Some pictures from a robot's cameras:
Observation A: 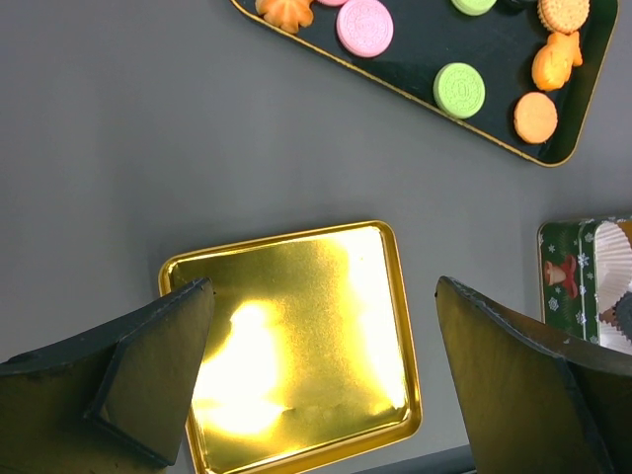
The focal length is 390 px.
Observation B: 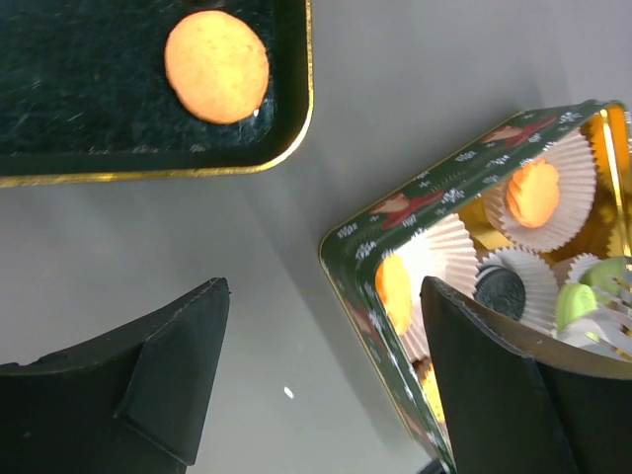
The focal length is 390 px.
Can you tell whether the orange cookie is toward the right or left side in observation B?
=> Left.
